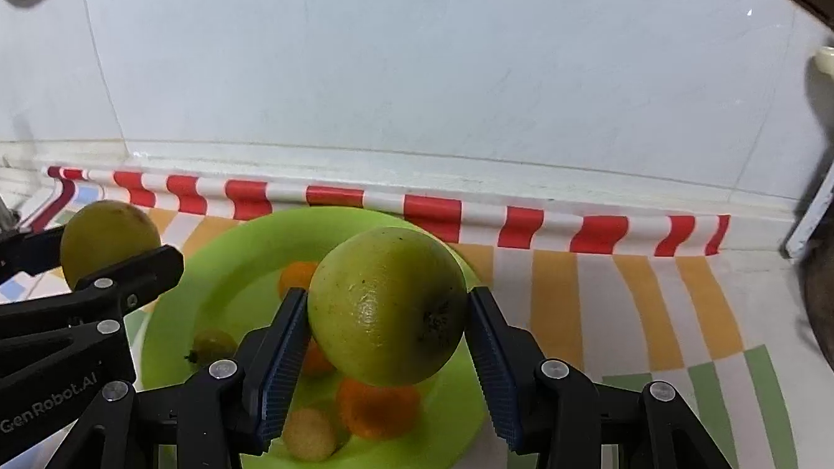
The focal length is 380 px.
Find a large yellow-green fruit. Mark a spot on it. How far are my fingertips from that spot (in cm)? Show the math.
Where the fingertips would meet: at (391, 298), depth ≈ 12.9 cm
Large yellow-green fruit: at (388, 306), depth ≈ 9.1 cm
Ahead = object depth - fingertip depth = 9.1 - 12.9 = -3.8 cm
Right of the fingertips ≈ -0.1 cm
Down from the fingertips ≈ -0.9 cm
Total distance = √(ahead² + right² + down²) = √((-3.8)² + (-0.1)² + (-0.9)²) = 3.9 cm
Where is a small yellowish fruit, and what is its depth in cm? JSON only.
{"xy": [310, 435], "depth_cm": 15.3}
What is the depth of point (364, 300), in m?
0.092
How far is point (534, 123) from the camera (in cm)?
24.9
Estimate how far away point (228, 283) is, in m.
0.244
